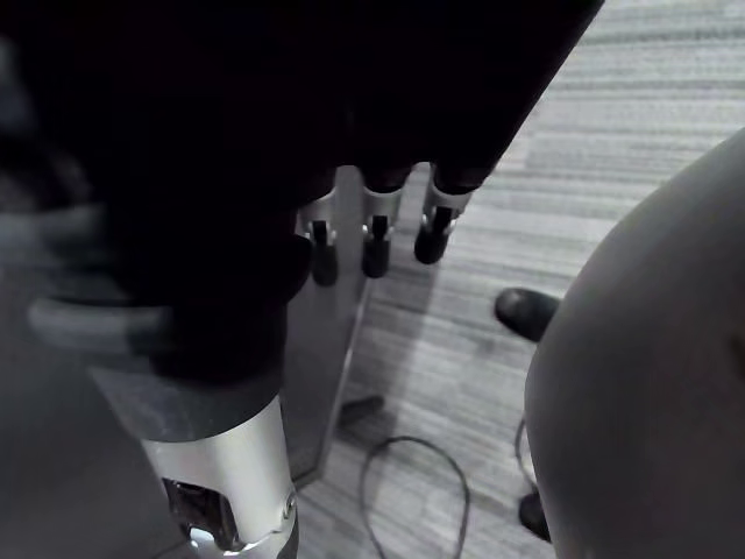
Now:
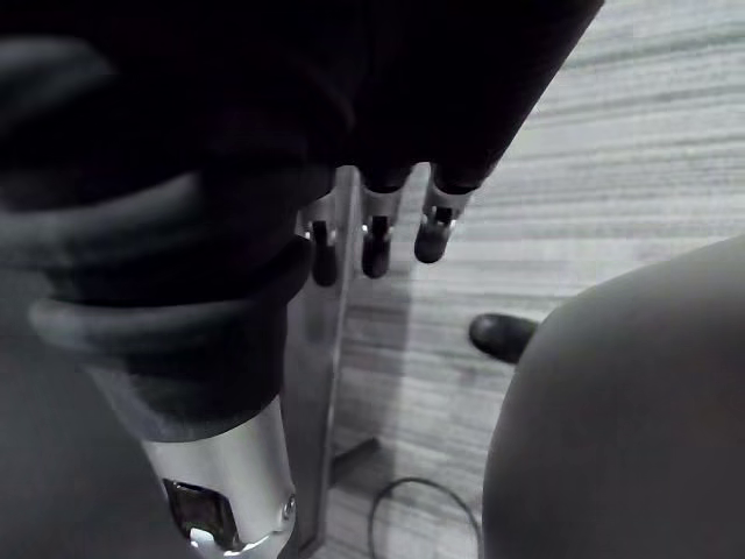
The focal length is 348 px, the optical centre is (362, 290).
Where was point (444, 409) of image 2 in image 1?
[454, 377]
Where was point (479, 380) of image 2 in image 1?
[495, 353]
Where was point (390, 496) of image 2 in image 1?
[386, 451]
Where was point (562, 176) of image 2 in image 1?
[624, 156]
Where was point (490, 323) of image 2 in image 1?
[518, 297]
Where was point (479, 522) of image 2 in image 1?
[470, 488]
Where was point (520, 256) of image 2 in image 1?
[563, 235]
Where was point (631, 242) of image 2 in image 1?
hidden
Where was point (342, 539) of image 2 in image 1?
[334, 482]
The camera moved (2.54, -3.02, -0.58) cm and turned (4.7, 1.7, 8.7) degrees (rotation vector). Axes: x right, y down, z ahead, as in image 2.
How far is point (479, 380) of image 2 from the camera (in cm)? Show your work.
In image 1: (495, 353)
Lens distortion: small
With the camera's turn undone = (495, 353) rotated by (-4.7, -1.7, -8.7) degrees = (495, 362)
Parallax in y = 362 - 380 = -18 px
Pixels from centre = 362 - 290 = 72 px
Depth = (focal length * move down - pixels from centre * move ahead) / parallax = (348 * (-3.02) - 72 * (-0.58)) / (-18) = (-1050.96 - (-41.76)) / (-18) = -1009.2 / (-18) = 56.1 cm
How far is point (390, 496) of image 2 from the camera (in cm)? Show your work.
In image 1: (386, 451)
Lens distortion: small
With the camera's turn undone = (386, 451) rotated by (-4.7, -1.7, -8.7) degrees = (404, 481)
Parallax in y = 481 - 496 = -15 px
Pixels from centre = 481 - 290 = 191 px
Depth = (focal length * move down - pixels from centre * move ahead) / parallax = (348 * (-3.02) - 191 * (-0.58)) / (-15) = (-1050.96 - (-110.78)) / (-15) = -940.18 / (-15) = 62.7 cm
